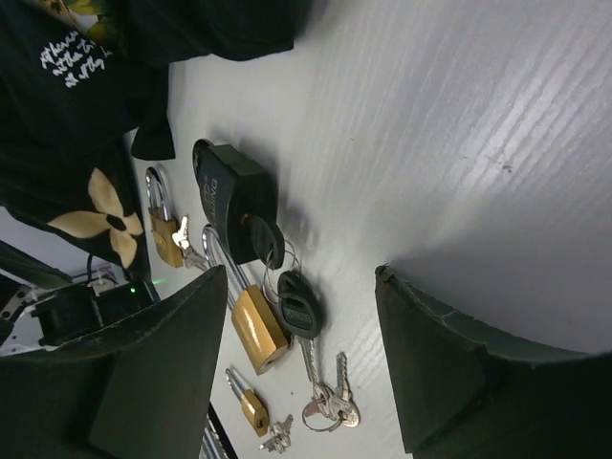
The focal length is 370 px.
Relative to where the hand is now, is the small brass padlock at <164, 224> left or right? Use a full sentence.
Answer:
The small brass padlock at <164, 224> lies to the gripper's left.
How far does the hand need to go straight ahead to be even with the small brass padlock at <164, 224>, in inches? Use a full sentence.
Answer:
In the gripper's forward direction, the gap from the tips to the small brass padlock at <164, 224> measures 6.1 in.
